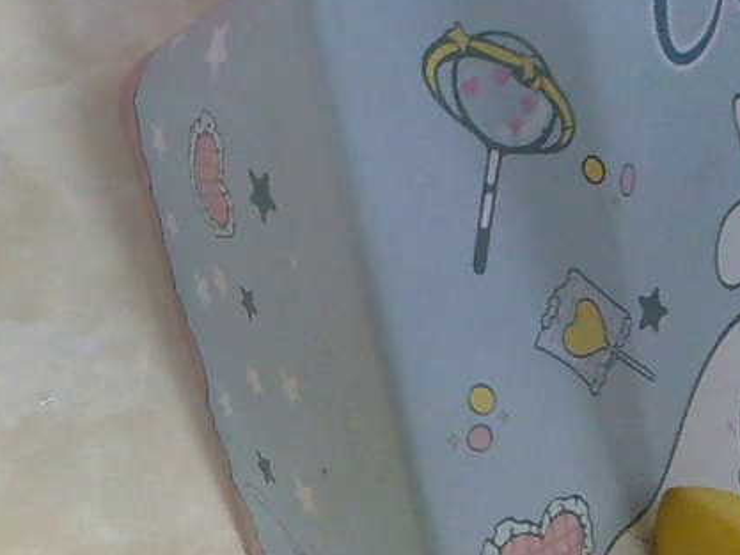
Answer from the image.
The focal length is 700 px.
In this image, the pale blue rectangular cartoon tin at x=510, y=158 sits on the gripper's right.
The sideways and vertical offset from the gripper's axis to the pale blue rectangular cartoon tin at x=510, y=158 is 23 millimeters to the right and 49 millimeters up.
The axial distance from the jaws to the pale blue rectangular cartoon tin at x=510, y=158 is 6 millimeters.
